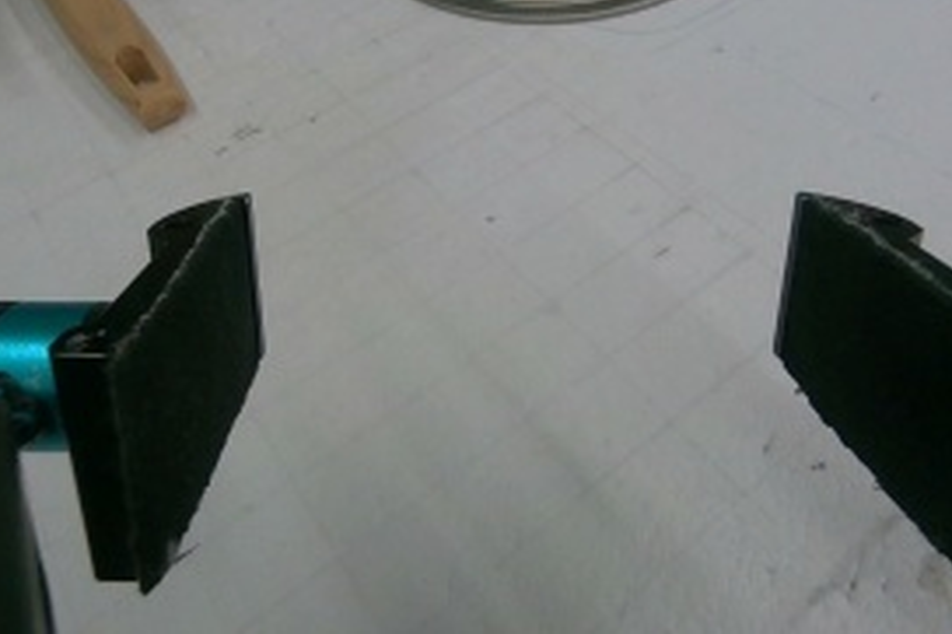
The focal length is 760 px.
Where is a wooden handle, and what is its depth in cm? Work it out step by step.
Position in the image: (117, 47)
Edge pixels: (77, 44), (127, 6)
Span in the image = √((127 − 77)² + (44 − 6)²) = 63 px
True span ≈ 2.1 cm
Depth = focal length × true span / span in the image = 760 × 2.1 / 63 = 25.3 cm
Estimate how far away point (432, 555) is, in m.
0.148
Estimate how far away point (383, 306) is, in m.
0.187
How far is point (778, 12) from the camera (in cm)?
24.9
